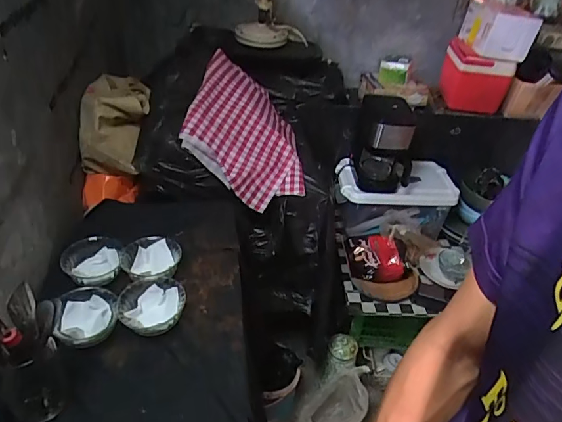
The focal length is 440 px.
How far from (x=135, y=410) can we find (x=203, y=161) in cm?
53.4

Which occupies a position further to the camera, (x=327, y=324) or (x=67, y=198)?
(x=327, y=324)

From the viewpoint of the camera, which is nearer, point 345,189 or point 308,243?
point 308,243

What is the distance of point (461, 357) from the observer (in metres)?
0.413

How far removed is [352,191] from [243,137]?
44.2 centimetres

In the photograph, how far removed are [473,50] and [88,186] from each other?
4.359ft

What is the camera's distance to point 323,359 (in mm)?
1428

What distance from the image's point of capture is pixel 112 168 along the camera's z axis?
1073 millimetres

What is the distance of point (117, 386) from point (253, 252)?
1.752 ft

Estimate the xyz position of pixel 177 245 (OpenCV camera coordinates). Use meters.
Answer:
(-0.201, 0.067, 0.845)

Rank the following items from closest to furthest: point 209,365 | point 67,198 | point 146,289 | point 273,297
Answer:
point 209,365
point 146,289
point 67,198
point 273,297

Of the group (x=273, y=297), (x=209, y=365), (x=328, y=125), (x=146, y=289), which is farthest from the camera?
(x=328, y=125)

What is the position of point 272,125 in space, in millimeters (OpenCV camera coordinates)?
(-23, -239, 1215)

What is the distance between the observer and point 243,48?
5.064 feet

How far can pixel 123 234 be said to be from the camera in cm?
100.3

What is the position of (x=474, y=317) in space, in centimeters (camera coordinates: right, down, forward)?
(16.9, 9.3, 38.0)

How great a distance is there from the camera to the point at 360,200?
53.88 inches

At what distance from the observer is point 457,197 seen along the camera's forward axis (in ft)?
4.527

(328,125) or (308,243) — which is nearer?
(308,243)

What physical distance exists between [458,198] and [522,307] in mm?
1139

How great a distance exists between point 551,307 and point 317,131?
1186mm

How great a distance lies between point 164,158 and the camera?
96.3 centimetres

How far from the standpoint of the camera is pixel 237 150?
1.070 m
